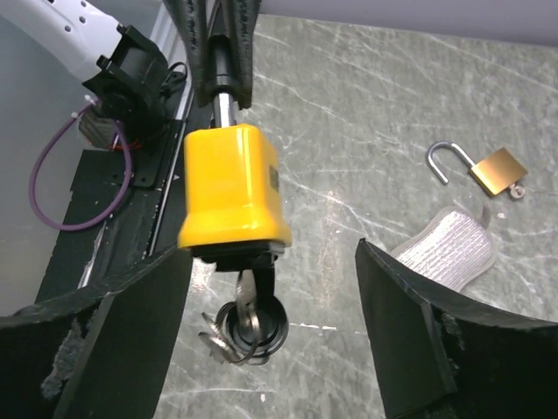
Q1. What's the camera's distance to the silver foil packet at column 449, row 245? Measure in m.
A1. 0.440 metres

Q2. Give me the difference in range between the spot at column 58, row 214 and the key at column 253, row 308, the first being farther. Measure in m.
A2. 0.362 metres

Q3. Find the depth of the open brass padlock at column 490, row 170. Measure in m.
A3. 0.482 metres

